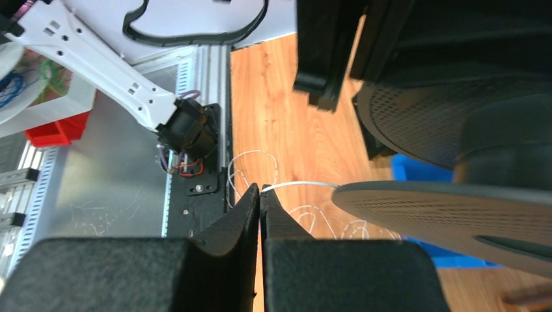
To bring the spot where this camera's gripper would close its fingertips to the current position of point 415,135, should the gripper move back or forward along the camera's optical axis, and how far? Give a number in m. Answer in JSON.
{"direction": "forward", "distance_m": 0.023}

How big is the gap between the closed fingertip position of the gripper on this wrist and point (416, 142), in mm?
106

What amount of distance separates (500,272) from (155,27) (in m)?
0.810

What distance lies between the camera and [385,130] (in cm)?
17.6

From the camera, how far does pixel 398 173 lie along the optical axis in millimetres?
397

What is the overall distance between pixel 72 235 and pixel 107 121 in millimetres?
276

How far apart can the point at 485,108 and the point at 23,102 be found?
2.600 ft

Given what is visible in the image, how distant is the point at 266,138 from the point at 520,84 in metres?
0.450

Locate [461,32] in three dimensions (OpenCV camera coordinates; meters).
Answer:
(0.055, -0.036, 0.081)

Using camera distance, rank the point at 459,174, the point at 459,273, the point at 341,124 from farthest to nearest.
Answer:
1. the point at 341,124
2. the point at 459,273
3. the point at 459,174

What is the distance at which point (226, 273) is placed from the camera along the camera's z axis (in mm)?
48

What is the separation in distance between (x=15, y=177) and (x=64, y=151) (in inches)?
5.02

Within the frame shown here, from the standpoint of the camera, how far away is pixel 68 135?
0.666 meters

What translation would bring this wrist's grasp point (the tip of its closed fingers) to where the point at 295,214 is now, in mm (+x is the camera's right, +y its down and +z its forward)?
(43, 82, 323)

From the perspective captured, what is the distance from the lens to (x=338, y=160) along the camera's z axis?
487mm

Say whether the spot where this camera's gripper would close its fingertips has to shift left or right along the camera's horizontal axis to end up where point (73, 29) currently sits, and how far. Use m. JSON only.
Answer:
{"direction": "left", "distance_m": 0.227}

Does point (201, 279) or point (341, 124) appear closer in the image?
point (201, 279)

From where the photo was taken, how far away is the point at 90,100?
61.4 cm

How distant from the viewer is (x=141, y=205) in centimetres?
56.7

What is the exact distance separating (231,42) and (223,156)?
0.309m

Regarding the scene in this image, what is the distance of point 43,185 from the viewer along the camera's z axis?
67.3 cm

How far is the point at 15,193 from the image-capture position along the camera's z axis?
2.265 ft

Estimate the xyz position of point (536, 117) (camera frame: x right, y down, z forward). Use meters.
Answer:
(0.109, -0.015, 0.116)

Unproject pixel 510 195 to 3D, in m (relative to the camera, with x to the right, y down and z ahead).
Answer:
(0.059, 0.010, 0.070)

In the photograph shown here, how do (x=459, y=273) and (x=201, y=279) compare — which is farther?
(x=459, y=273)

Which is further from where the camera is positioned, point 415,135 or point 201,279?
point 415,135

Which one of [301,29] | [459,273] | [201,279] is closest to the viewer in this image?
[201,279]
